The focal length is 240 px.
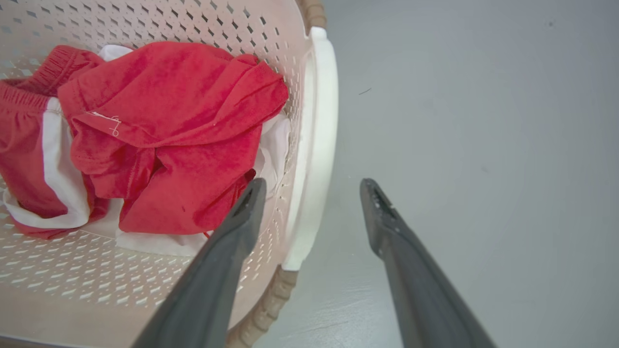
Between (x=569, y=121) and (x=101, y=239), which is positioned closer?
(x=101, y=239)

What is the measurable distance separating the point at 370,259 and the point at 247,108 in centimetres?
20.5

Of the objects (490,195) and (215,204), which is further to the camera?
(490,195)

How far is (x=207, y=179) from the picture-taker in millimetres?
205

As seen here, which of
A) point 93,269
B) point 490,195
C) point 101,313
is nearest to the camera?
point 101,313

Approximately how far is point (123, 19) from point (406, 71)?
0.299 m

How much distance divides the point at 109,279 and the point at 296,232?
0.168 metres

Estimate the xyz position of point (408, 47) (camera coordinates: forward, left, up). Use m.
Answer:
(0.294, -0.126, 0.154)

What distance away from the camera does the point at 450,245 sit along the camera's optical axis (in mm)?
269

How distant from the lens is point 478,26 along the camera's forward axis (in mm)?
302

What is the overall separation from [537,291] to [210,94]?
414 millimetres

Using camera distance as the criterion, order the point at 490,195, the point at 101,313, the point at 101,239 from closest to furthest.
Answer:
the point at 101,313 → the point at 101,239 → the point at 490,195

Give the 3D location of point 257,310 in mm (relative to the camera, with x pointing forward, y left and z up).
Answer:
(115, 24, -68)

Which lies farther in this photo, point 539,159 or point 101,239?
point 539,159

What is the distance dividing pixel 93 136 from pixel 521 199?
1.482 feet

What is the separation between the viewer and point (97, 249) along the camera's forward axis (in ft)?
0.711

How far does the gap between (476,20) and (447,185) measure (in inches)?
8.78

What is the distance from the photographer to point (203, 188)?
0.667ft

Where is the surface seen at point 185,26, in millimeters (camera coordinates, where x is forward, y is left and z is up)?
(208, 107, 127)

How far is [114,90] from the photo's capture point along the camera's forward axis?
0.698 feet

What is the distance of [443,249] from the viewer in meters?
0.269

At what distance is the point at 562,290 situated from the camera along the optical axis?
0.267 metres

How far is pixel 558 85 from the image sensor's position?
0.982 feet
